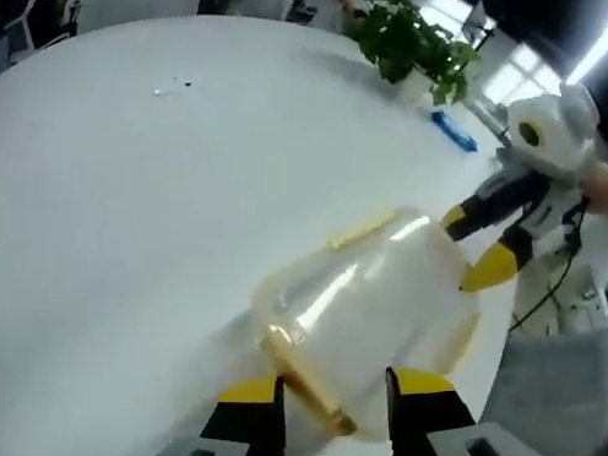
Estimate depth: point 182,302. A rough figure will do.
~0.17 metres

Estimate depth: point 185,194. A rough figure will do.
~0.22 metres

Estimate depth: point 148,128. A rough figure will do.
~0.25 metres

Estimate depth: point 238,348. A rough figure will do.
~0.16 metres

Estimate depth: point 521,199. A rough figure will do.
~0.18 metres

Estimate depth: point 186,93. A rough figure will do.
~0.31 metres

